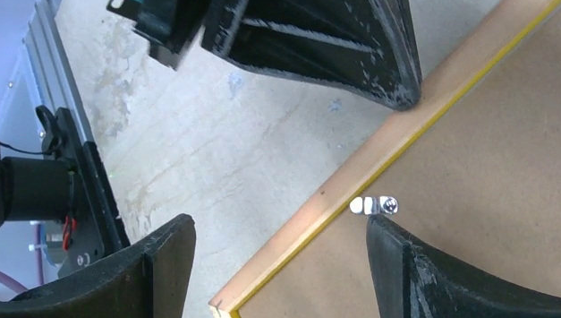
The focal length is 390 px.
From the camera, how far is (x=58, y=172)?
0.386 m

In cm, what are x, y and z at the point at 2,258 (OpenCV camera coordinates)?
(-41.2, 14.7, 56.6)

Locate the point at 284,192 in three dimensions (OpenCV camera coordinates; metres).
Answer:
(0.002, 0.020, 0.231)

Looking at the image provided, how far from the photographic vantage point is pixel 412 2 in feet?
0.623

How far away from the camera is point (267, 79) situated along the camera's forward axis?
24.9cm

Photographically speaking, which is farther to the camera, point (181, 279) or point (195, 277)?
point (195, 277)

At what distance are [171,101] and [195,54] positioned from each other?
0.144ft

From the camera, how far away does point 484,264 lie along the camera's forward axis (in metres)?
0.147

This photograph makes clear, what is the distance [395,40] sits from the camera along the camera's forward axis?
13.1cm

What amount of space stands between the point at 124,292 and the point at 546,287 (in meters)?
0.139

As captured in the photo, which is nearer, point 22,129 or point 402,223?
point 402,223

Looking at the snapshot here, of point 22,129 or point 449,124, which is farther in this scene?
point 22,129

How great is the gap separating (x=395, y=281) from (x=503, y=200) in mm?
66

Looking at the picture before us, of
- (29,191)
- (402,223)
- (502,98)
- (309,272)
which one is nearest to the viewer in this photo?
(502,98)

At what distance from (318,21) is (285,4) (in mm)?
12

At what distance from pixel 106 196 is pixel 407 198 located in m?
0.306

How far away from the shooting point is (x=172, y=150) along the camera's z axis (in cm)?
31.2

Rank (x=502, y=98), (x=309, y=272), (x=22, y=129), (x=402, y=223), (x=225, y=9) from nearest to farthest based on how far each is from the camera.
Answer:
1. (x=225, y=9)
2. (x=502, y=98)
3. (x=402, y=223)
4. (x=309, y=272)
5. (x=22, y=129)

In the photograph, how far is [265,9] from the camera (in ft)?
0.422

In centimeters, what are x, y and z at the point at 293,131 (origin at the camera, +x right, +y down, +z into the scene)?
(0.8, -1.6, 23.1)

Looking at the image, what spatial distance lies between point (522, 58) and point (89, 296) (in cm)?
16.1

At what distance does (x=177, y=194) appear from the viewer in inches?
11.87

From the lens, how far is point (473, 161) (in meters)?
0.154
